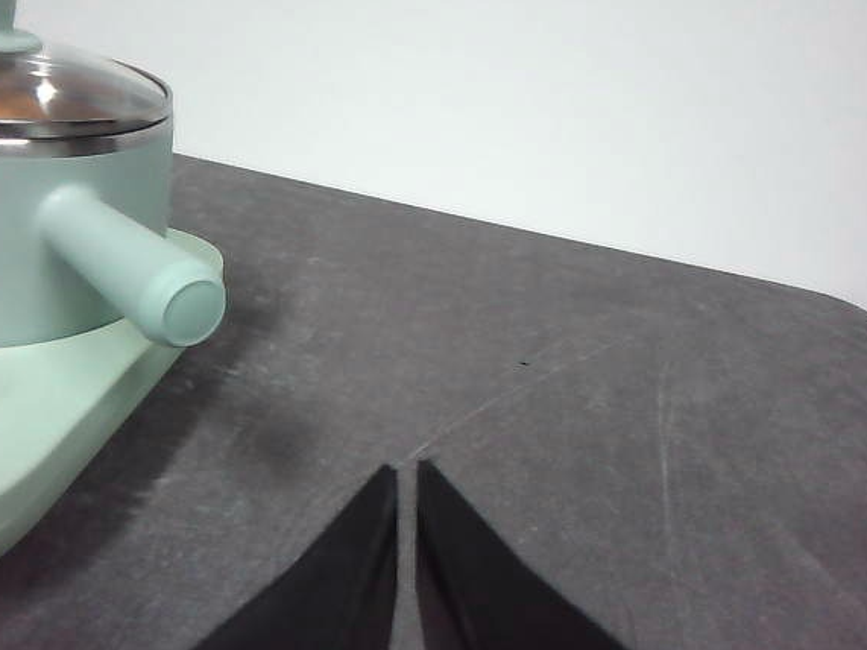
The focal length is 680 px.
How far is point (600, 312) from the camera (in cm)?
57.2
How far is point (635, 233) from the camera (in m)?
0.723
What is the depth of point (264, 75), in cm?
69.1
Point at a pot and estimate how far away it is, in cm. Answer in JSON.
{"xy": [38, 143], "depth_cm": 25.3}
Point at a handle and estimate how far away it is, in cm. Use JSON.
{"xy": [173, 298], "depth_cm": 22.3}
